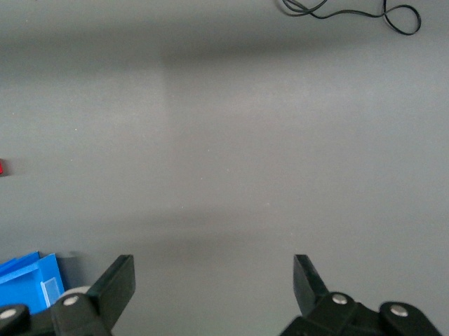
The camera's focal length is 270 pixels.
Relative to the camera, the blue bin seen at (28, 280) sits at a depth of 23 inches.
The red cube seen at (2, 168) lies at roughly 24 inches from the camera.
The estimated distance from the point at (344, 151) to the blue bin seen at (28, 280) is 29 inches.
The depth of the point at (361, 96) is 22 inches.
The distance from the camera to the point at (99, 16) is 22 inches.
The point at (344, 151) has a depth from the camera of 22 inches.
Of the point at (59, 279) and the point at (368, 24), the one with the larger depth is the point at (59, 279).
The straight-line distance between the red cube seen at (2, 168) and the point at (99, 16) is 16 inches.
